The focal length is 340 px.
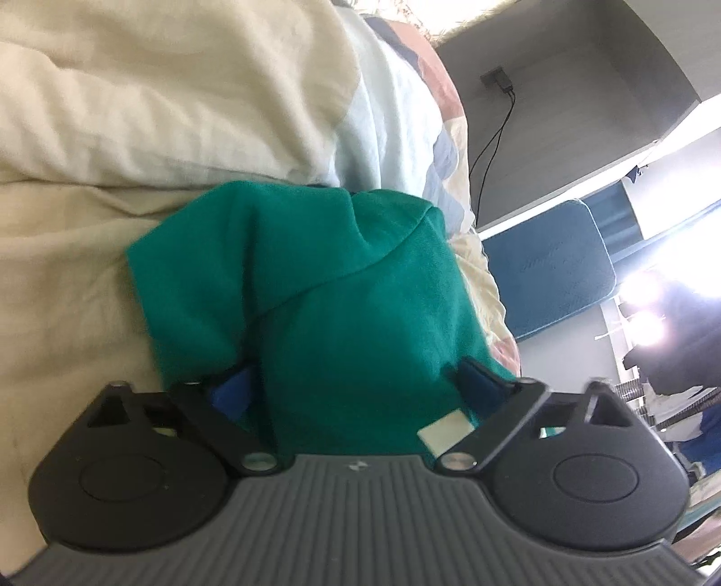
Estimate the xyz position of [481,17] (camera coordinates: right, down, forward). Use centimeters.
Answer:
(32.4, -70.6, 64.7)

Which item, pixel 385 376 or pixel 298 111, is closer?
pixel 385 376

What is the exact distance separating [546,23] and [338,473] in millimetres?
1249

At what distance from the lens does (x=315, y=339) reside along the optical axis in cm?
11.4

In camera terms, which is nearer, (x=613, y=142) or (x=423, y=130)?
(x=423, y=130)

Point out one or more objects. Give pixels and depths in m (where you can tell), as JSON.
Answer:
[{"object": "green garment", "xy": [343, 289]}, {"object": "blue padded headboard", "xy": [554, 266], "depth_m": 1.050}]

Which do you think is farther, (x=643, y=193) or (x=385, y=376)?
(x=643, y=193)

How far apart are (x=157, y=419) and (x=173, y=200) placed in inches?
4.82

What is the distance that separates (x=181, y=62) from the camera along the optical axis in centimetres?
13.0

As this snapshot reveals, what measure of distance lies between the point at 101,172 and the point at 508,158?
1229 millimetres

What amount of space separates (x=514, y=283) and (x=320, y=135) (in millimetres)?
1089

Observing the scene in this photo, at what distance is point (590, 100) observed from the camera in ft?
2.839

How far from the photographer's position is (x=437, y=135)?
324mm

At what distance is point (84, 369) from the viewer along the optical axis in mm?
103

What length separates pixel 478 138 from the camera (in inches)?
43.92

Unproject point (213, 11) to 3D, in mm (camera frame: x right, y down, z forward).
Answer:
(-78, -147, 125)

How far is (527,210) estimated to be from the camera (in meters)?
1.081

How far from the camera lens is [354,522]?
46 mm
